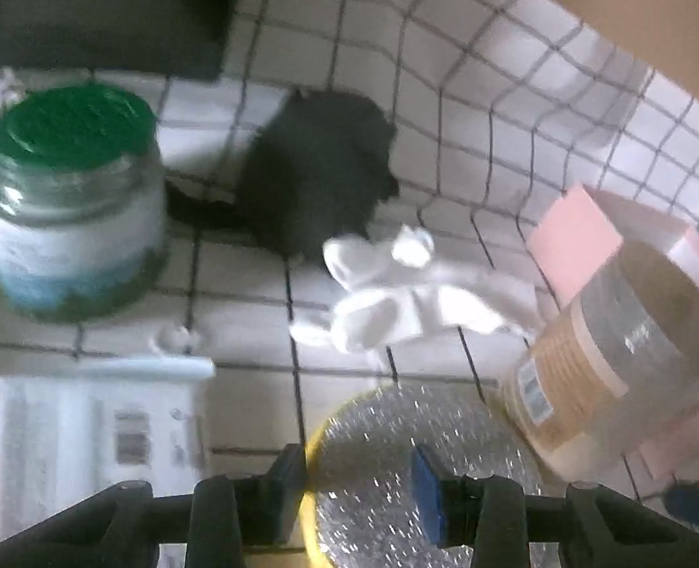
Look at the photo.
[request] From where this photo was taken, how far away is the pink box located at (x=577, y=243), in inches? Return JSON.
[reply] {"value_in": 12.0}
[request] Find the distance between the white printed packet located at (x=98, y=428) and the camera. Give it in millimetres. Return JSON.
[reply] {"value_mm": 143}
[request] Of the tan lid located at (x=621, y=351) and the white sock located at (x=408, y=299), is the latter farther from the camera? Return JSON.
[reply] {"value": true}
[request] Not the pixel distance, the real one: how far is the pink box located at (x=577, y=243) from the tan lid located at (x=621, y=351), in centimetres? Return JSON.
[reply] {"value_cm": 16.3}
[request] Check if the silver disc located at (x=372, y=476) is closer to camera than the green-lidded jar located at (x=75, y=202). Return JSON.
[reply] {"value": false}
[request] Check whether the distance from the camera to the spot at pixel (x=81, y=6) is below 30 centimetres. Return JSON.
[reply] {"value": true}
